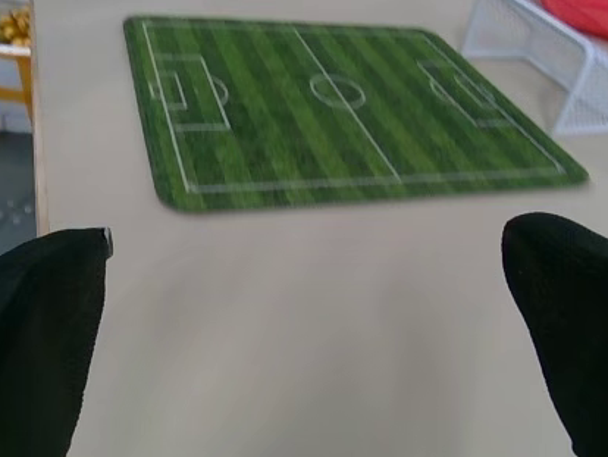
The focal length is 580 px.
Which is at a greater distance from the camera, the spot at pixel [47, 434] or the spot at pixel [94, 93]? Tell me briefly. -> The spot at pixel [94, 93], I'd say.
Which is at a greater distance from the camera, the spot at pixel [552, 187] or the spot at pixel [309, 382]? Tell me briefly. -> The spot at pixel [552, 187], I'd say.
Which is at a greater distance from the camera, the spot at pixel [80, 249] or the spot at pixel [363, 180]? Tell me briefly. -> The spot at pixel [363, 180], I'd say.
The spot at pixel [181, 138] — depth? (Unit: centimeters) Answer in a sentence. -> I'd estimate 27.8 centimetres.
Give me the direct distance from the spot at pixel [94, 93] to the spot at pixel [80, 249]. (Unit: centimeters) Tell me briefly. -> Roughly 23.7 centimetres.
